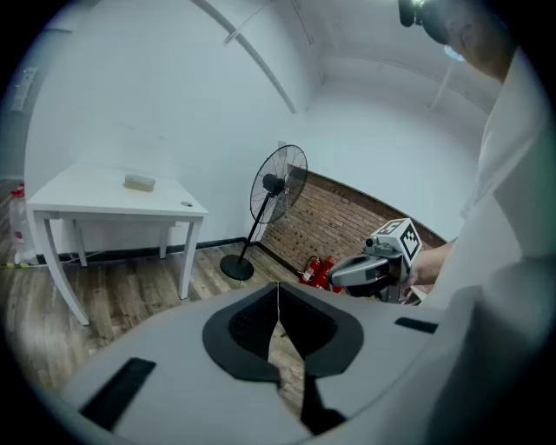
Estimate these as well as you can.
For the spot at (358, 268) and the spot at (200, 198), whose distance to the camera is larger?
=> The spot at (200, 198)
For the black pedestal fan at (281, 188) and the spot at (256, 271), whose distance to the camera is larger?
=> The spot at (256, 271)
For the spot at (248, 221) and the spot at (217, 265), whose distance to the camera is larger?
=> The spot at (248, 221)
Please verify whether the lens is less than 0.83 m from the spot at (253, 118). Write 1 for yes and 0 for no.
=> 0
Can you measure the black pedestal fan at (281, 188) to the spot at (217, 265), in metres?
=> 1.14 m
